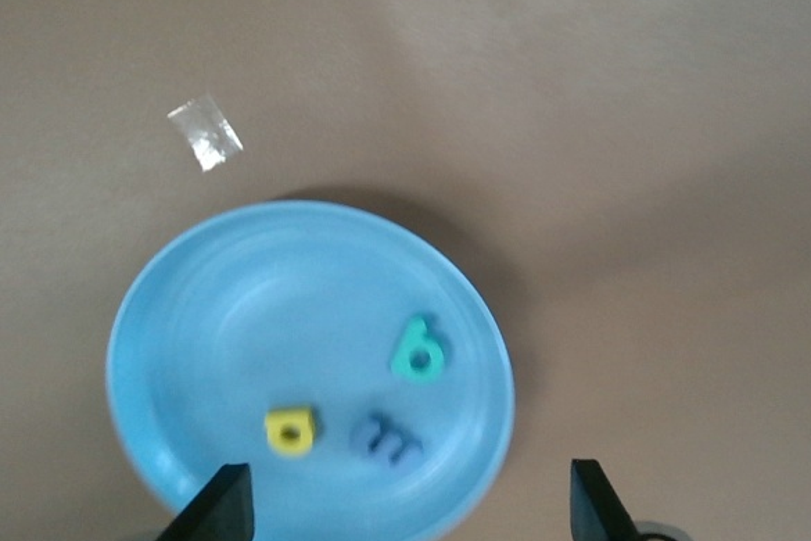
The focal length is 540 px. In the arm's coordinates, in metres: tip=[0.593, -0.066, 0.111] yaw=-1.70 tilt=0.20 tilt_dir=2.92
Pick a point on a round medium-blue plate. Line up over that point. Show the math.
Round medium-blue plate: pixel (194, 332)
Where the gripper would land: (430, 328)
Gap right in the image ≈ -0.119 m
Gap up in the image ≈ 0.001 m
Image right, in the arm's axes = (cos(yaw), sin(yaw)) = (cos(-1.70), sin(-1.70)) = (-0.129, -0.992)
Image up, in the arm's axes = (-sin(yaw), cos(yaw)) = (0.992, -0.129)
Move = gap right * image right + gap up * image up = -0.119 * (-0.129, -0.992) + 0.001 * (0.992, -0.129) = (0.016, 0.118) m
Target = tip + move = (0.593, -0.066) + (0.016, 0.118) = (0.609, 0.052) m
Length of the move = sqrt(0.016^2 + 0.118^2) = 0.119 m
Lined up already (within 0.02 m)? 0.119 >= 0.02, so no
